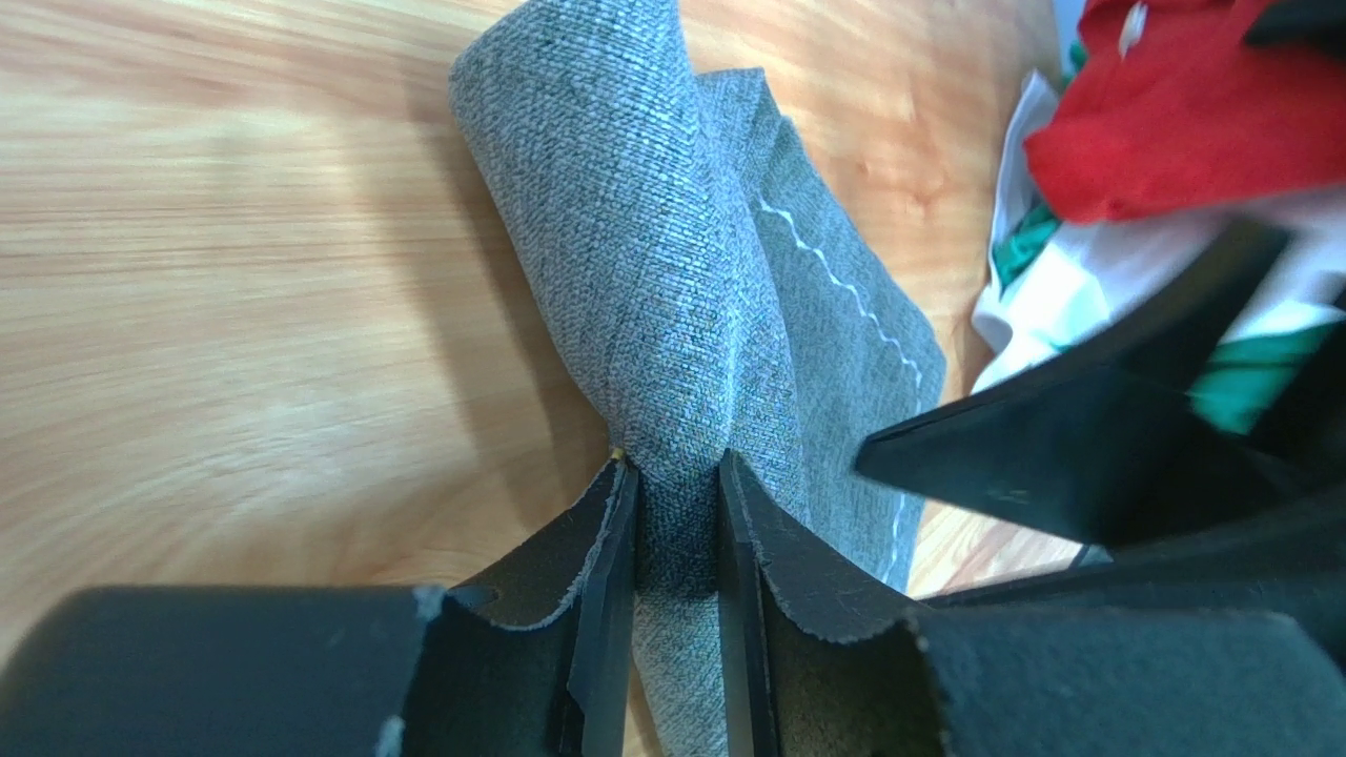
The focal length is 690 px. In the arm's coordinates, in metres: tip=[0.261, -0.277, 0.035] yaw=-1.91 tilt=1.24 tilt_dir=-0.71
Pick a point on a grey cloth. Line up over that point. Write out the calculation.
Grey cloth: at (811, 350)
Spot straight below the gripper: (596, 477)
Offset right in the image ≈ 0.080 m
Offset up in the image ≈ 0.046 m
Image right, in the arm's axes = (cos(yaw), sin(yaw)) = (cos(-1.91), sin(-1.91)) = (-0.333, -0.943)
Image up, in the arm's axes = (-sin(yaw), cos(yaw)) = (0.943, -0.333)
Move = offset right × image right + offset up × image up = 0.080 × (-0.333, -0.943) + 0.046 × (0.943, -0.333) = (0.017, -0.091) m
Target = tip + move = (0.261, -0.277) + (0.017, -0.091) = (0.278, -0.368) m
Distance to move = √(0.017² + (-0.091)²) = 0.093 m
Lined up before the move (within 0.02 m)? 0.093 ≥ 0.02, so no
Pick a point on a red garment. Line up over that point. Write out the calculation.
Red garment: at (1199, 122)
Spot straight below the gripper: (596, 477)
Offset right in the image ≈ 0.301 m
Offset up in the image ≈ 0.195 m
Image right, in the arm's axes = (cos(yaw), sin(yaw)) = (cos(-1.91), sin(-1.91)) = (-0.333, -0.943)
Image up, in the arm's axes = (-sin(yaw), cos(yaw)) = (0.943, -0.333)
Move = offset right × image right + offset up × image up = 0.301 × (-0.333, -0.943) + 0.195 × (0.943, -0.333) = (0.084, -0.349) m
Target = tip + move = (0.261, -0.277) + (0.084, -0.349) = (0.345, -0.626) m
Distance to move = √(0.084² + (-0.349)²) = 0.359 m
Lined up before the move (within 0.02 m)? 0.359 ≥ 0.02, so no
